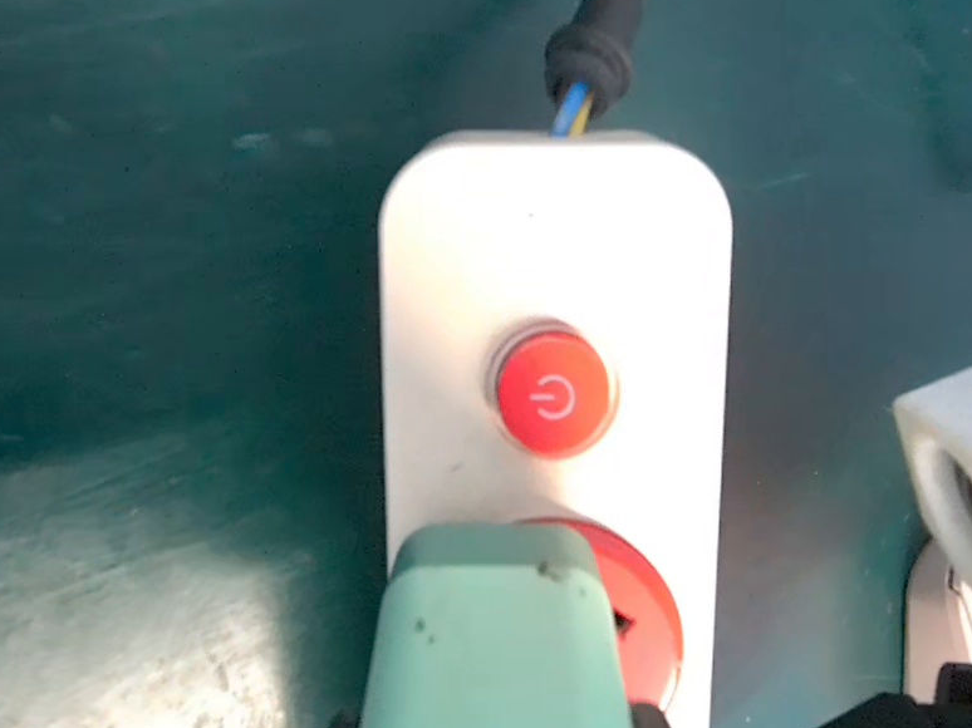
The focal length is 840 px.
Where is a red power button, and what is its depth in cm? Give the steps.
Position in the image: (551, 388)
Opposite edges: (520, 335), (584, 452)
Size in the image = √((584 - 520)² + (452 - 335)²) = 133 px
True size ≈ 1.6 cm
Depth = focal length × true size / size in the image = 840 × 1.6 / 133 = 10.1 cm
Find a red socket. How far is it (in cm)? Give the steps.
Position in the image: (654, 621)
Opposite edges: (578, 519), (675, 690)
Size in the image = √((675 - 578)² + (690 - 519)²) = 197 px
True size ≈ 2.4 cm
Depth = focal length × true size / size in the image = 840 × 2.4 / 197 = 10.2 cm
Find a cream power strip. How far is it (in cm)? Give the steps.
Position in the image: (551, 240)
Opposite edges: (384, 441), (721, 456)
Size in the image = √((721 - 384)² + (456 - 441)²) = 337 px
True size ≈ 4.5 cm
Depth = focal length × true size / size in the image = 840 × 4.5 / 337 = 11.2 cm
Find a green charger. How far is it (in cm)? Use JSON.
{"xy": [492, 640], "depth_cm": 8.3}
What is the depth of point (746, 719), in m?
0.218
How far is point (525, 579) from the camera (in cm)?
9.1
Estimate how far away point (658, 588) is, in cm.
10.8
